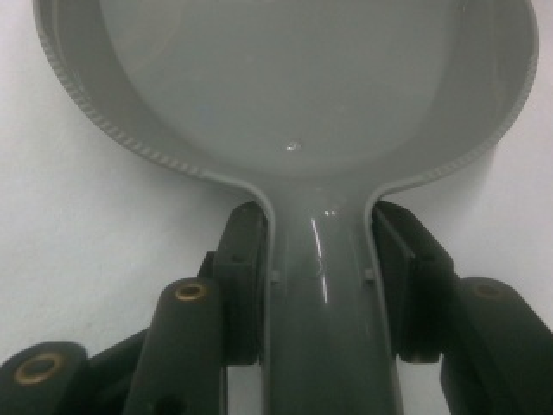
**Question:** Who is nearer to the camera, the spot at pixel (234, 249) or the spot at pixel (203, 237)? Tell me briefly.
**Answer:** Looks like the spot at pixel (234, 249).

**Question:** In this picture, how far from the camera is the dustpan handle @ (322, 329)? Tell me briefly.
**Answer:** Depth: 78 millimetres.

**Question:** Is the spot at pixel (500, 106) at a shallower depth than the spot at pixel (453, 320)? True or false?
**Answer:** false

**Question:** Depth reading at the spot at pixel (455, 142)? Answer in a sentence.
**Answer:** I'd say 112 millimetres.

**Question:** What's the distance to the spot at pixel (287, 308) from the camera position? Answer in a sentence.
**Answer:** The spot at pixel (287, 308) sits about 81 millimetres away.

